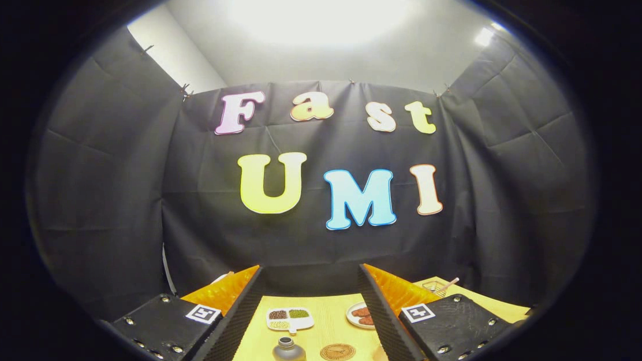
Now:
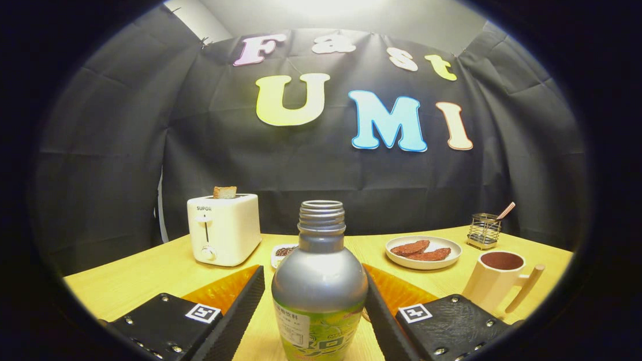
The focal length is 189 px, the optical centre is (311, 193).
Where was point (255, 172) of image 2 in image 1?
[245, 251]
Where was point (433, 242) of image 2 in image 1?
hidden
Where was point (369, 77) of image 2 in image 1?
[345, 147]
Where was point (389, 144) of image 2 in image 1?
[360, 222]
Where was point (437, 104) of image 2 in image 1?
[411, 168]
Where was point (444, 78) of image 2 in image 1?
[422, 132]
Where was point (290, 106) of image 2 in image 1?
[271, 193]
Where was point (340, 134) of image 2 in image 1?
[316, 216]
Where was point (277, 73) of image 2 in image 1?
[257, 150]
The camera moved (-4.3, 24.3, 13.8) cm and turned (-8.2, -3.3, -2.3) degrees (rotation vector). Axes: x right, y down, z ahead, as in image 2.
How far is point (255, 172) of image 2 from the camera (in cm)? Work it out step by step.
Match in image 1: (245, 251)
Lens distortion: too large to triangulate
Depth ~ 64.5 cm
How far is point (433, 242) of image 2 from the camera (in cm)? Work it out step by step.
Match in image 1: hidden, so can't triangulate
Depth ~ 40.1 cm
